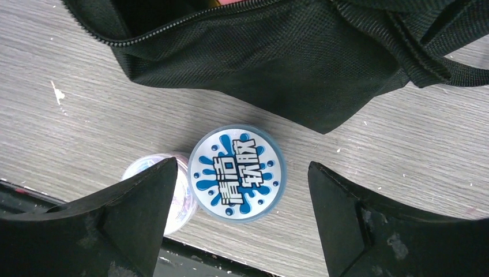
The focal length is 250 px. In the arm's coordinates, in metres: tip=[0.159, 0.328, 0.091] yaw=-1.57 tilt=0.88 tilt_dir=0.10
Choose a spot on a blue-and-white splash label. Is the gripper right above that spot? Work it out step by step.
Blue-and-white splash label: pixel (236, 167)
Spot straight below the gripper: (242, 165)
Gap right in the image ≈ -0.004 m
Gap up in the image ≈ -0.001 m
Image right, in the arm's axes = (cos(yaw), sin(yaw)) = (cos(-1.57), sin(-1.57)) = (0.001, -1.000)
Image up, in the arm's axes = (-sin(yaw), cos(yaw)) = (1.000, 0.001)
Move = gap right × image right + gap up × image up = -0.004 × (0.001, -1.000) + (-0.001) × (1.000, 0.001) = (-0.001, 0.004) m
Target = tip + move = (0.159, 0.328) + (-0.001, 0.004) = (0.158, 0.332) m
Length of the move = √((-0.001)² + 0.004²) = 0.004 m
Lined up (within 0.02 m)? 0.004 < 0.02, so yes
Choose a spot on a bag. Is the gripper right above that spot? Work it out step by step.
Bag: pixel (304, 57)
Spot straight below the gripper: (242, 165)
Gap right in the image ≈ 0.032 m
Gap up in the image ≈ 0.050 m
Image right, in the arm's axes = (cos(yaw), sin(yaw)) = (cos(-1.57), sin(-1.57)) = (0.001, -1.000)
Image up, in the arm's axes = (-sin(yaw), cos(yaw)) = (1.000, 0.001)
Move = gap right × image right + gap up × image up = 0.032 × (0.001, -1.000) + 0.050 × (1.000, 0.001) = (0.050, -0.032) m
Target = tip + move = (0.159, 0.328) + (0.050, -0.032) = (0.209, 0.296) m
Length of the move = √(0.050² + (-0.032)²) = 0.059 m
Lined up (within 0.02 m)? 0.059 ≥ 0.02, so no
